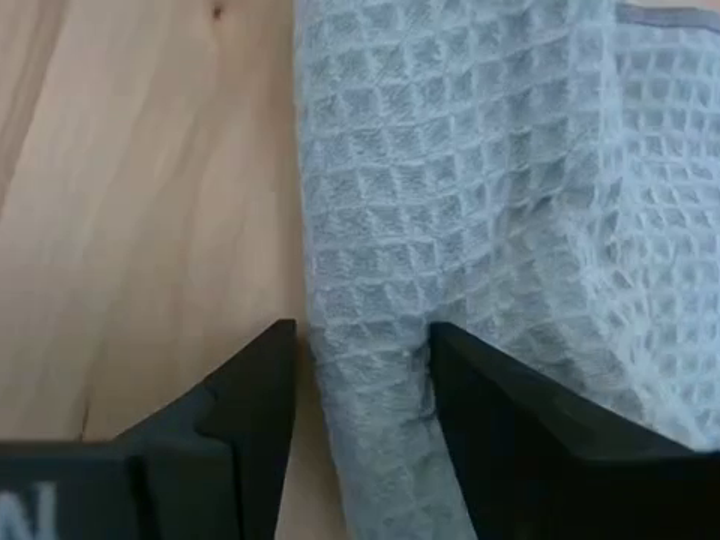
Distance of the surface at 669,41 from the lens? 0.142 metres.
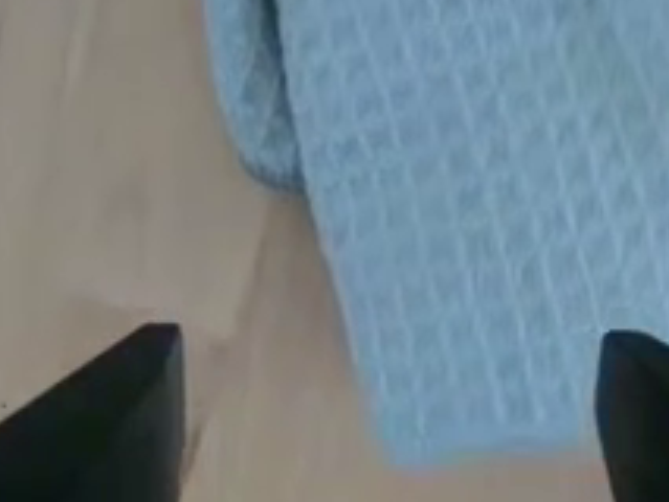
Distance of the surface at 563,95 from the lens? 0.196 metres.
